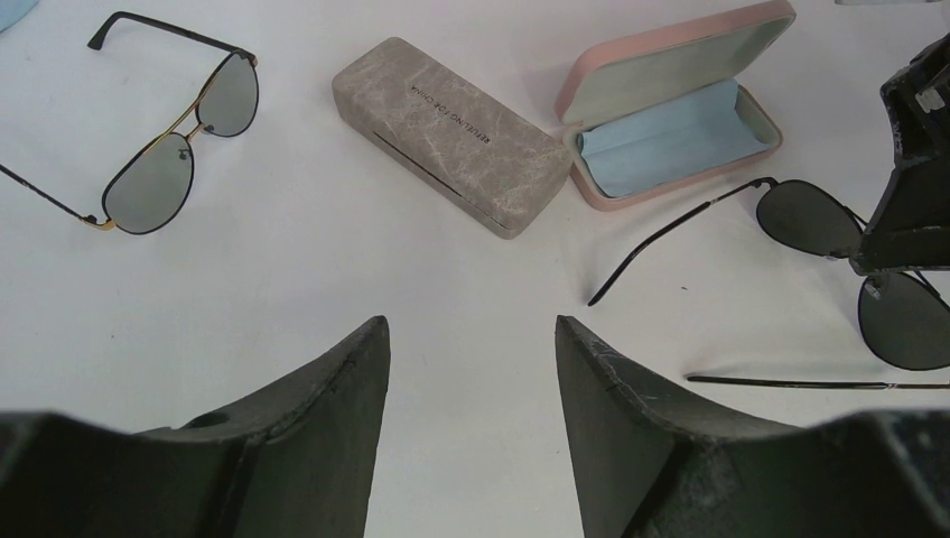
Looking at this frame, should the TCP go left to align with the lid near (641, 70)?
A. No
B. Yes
A.
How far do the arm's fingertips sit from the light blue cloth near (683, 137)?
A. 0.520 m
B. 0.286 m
B.
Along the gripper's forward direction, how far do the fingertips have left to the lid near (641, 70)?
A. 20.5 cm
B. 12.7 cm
A.
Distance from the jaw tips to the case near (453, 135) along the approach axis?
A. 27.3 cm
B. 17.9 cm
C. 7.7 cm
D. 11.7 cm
B.
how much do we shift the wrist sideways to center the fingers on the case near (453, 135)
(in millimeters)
Left by 13 mm.
